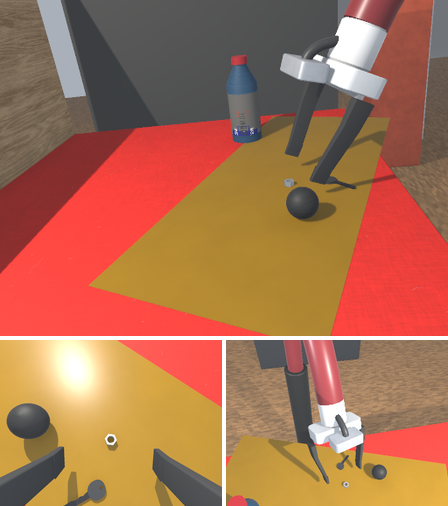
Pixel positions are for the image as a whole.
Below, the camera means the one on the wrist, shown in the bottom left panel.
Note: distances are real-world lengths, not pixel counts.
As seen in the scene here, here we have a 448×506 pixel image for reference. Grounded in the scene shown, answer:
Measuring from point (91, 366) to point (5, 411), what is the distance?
132 mm

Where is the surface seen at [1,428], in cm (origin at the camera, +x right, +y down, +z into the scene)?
(-13.7, 0.7, 15.0)

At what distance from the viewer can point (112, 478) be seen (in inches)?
5.51

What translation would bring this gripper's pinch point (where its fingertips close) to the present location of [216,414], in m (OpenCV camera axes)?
(0.152, -0.047, 0.047)

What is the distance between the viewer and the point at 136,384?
7.02 inches

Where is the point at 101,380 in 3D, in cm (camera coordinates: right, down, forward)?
(-1.4, -6.3, 17.7)

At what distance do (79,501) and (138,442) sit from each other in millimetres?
94

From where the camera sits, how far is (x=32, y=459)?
14.2cm

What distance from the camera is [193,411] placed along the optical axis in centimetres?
16.9

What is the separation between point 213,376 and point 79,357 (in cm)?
21.3

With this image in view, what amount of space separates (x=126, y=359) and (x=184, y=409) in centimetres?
11.6

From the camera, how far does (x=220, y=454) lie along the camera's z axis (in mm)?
154

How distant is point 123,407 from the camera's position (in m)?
0.17

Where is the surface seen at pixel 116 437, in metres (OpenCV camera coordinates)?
(0.007, 0.019, 0.154)

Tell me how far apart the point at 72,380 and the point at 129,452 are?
12.9cm

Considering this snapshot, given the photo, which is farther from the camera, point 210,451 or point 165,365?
point 165,365

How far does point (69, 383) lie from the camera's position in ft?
0.57

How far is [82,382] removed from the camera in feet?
0.57

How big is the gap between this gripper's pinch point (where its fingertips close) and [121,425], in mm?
50

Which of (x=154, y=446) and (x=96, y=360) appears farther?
(x=96, y=360)

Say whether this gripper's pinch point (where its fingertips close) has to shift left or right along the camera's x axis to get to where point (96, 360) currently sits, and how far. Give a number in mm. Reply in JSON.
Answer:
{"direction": "left", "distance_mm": 19}

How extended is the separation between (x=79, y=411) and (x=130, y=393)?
76 mm

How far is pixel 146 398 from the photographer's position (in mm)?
172
